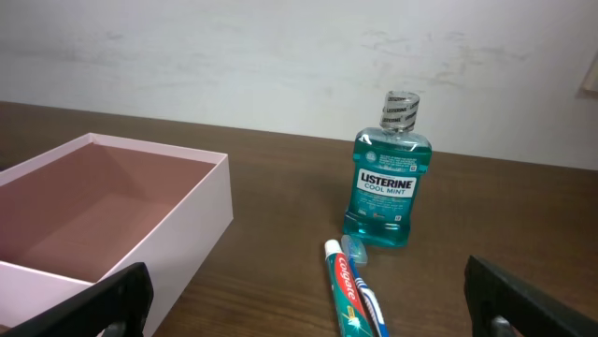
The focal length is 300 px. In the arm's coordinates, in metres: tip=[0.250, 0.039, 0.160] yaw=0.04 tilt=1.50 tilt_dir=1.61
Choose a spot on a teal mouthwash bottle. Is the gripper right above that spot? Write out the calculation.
Teal mouthwash bottle: pixel (385, 178)
Going straight down, the gripper lands: below the image
Offset right in the image ~ 0.093 m
Offset up in the image ~ 0.204 m
Image right, in the arm's axes = (cos(yaw), sin(yaw)) = (cos(0.04), sin(0.04)) = (0.999, 0.040)
Image up, in the arm's axes = (-sin(yaw), cos(yaw)) = (-0.040, 0.999)
Move = offset right * image right + offset up * image up = 0.093 * (0.999, 0.040) + 0.204 * (-0.040, 0.999) = (0.085, 0.208) m
New position = tip + move = (0.250, 0.039) + (0.085, 0.208) = (0.335, 0.247) m
Distance to move = sqrt(0.085**2 + 0.208**2) = 0.225 m
Lined up (within 0.02 m)? 0.225 >= 0.02, so no
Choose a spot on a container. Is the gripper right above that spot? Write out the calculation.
Container: pixel (210, 202)
Going straight down, the gripper lands: below the image
Offset right in the image ~ -0.087 m
Offset up in the image ~ 0.194 m
Image right, in the arm's axes = (cos(yaw), sin(yaw)) = (cos(0.04), sin(0.04)) = (0.999, 0.040)
Image up, in the arm's axes = (-sin(yaw), cos(yaw)) = (-0.040, 0.999)
Move = offset right * image right + offset up * image up = -0.087 * (0.999, 0.040) + 0.194 * (-0.040, 0.999) = (-0.095, 0.190) m
New position = tip + move = (0.250, 0.039) + (-0.095, 0.190) = (0.155, 0.229) m
Distance to move = sqrt((-0.095)**2 + 0.190**2) = 0.212 m
Lined up (within 0.02 m)? 0.212 >= 0.02, so no
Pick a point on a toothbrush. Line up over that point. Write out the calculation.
Toothbrush: pixel (367, 290)
Going straight down, the gripper lands: below the image
Offset right in the image ~ 0.072 m
Offset up in the image ~ 0.128 m
Image right, in the arm's axes = (cos(yaw), sin(yaw)) = (cos(0.04), sin(0.04)) = (0.999, 0.040)
Image up, in the arm's axes = (-sin(yaw), cos(yaw)) = (-0.040, 0.999)
Move = offset right * image right + offset up * image up = 0.072 * (0.999, 0.040) + 0.128 * (-0.040, 0.999) = (0.067, 0.131) m
New position = tip + move = (0.250, 0.039) + (0.067, 0.131) = (0.317, 0.170) m
Distance to move = sqrt(0.067**2 + 0.131**2) = 0.147 m
Lined up before the move (within 0.02 m)? 0.147 >= 0.02, so no
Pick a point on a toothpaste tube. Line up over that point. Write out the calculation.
Toothpaste tube: pixel (348, 295)
Going straight down, the gripper lands: below the image
Offset right in the image ~ 0.053 m
Offset up in the image ~ 0.119 m
Image right, in the arm's axes = (cos(yaw), sin(yaw)) = (cos(0.04), sin(0.04)) = (0.999, 0.040)
Image up, in the arm's axes = (-sin(yaw), cos(yaw)) = (-0.040, 0.999)
Move = offset right * image right + offset up * image up = 0.053 * (0.999, 0.040) + 0.119 * (-0.040, 0.999) = (0.048, 0.121) m
New position = tip + move = (0.250, 0.039) + (0.048, 0.121) = (0.298, 0.160) m
Distance to move = sqrt(0.048**2 + 0.121**2) = 0.130 m
Lined up before the move (within 0.02 m)? 0.130 >= 0.02, so no
